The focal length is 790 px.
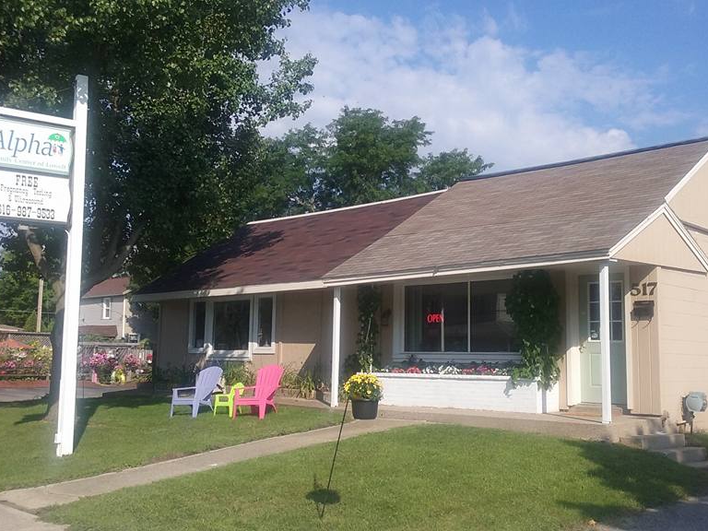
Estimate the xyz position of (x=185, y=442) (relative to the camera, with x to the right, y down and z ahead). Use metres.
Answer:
(-2.49, 2.61, 11.78)

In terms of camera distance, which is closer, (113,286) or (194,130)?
(194,130)

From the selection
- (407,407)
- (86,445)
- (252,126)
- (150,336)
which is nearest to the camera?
(86,445)

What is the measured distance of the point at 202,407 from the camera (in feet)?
54.0

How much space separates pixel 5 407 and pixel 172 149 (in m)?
6.86

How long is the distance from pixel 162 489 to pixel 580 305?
7.73 m

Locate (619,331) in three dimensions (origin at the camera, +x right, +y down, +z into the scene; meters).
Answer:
(4.43, 1.10, 13.11)

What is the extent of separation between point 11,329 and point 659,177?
45.7 m

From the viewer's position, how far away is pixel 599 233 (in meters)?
11.7

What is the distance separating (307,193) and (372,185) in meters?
3.49

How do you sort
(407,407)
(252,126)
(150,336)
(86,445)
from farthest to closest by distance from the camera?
(150,336) > (252,126) > (407,407) > (86,445)

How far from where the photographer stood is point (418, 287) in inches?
620

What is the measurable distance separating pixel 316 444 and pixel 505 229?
540 cm

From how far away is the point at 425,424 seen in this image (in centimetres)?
1237

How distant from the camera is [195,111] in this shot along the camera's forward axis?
16028 millimetres

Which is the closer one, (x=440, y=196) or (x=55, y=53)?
(x=55, y=53)

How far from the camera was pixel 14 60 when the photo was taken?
552 inches

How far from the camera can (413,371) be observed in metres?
14.8

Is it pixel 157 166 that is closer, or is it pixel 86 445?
pixel 86 445

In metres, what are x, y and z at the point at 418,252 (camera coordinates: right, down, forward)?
(1.20, -0.25, 14.81)

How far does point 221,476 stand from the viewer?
30.6 feet

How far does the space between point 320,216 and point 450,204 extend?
549 cm

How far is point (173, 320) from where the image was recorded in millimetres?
21453
